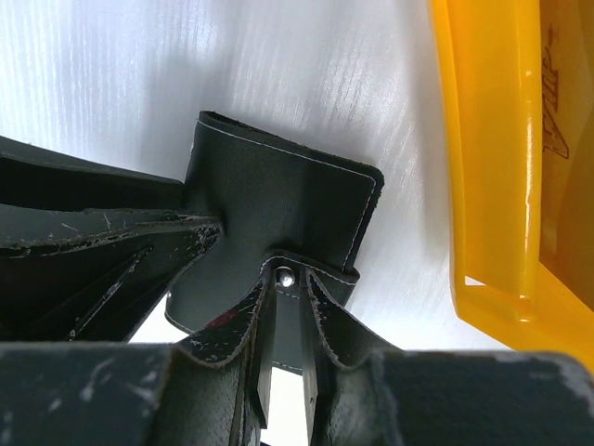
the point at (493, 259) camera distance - 10.8 cm
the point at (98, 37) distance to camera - 15.4 cm
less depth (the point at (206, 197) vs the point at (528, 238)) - The point at (528, 238)
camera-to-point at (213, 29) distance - 14.2 cm
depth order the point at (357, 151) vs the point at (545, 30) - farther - The point at (357, 151)
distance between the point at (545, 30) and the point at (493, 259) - 6.3 cm
